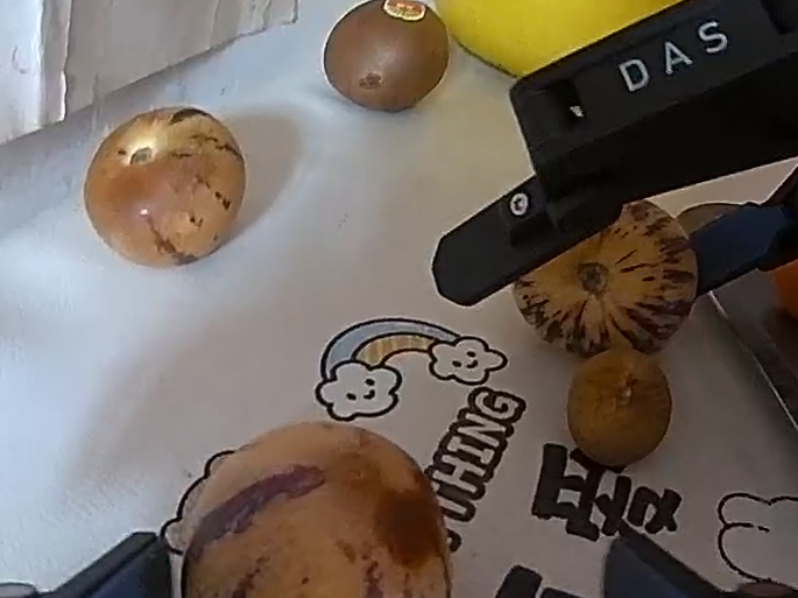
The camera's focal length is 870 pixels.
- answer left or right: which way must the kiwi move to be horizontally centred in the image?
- left
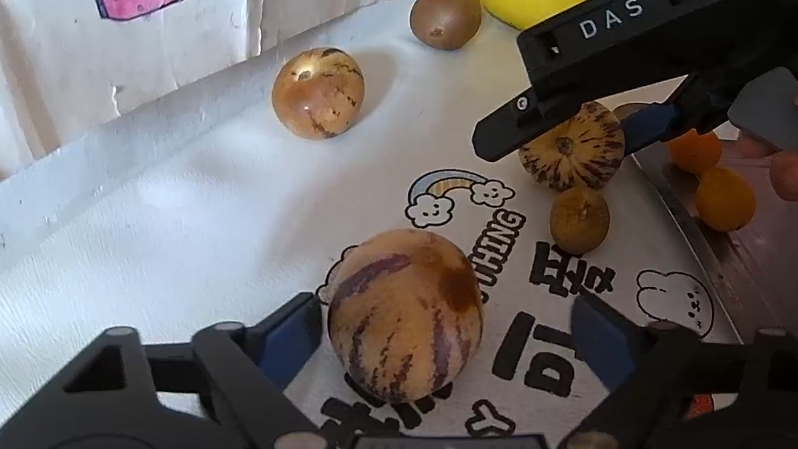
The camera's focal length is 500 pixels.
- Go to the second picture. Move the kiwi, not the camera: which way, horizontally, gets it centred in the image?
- left
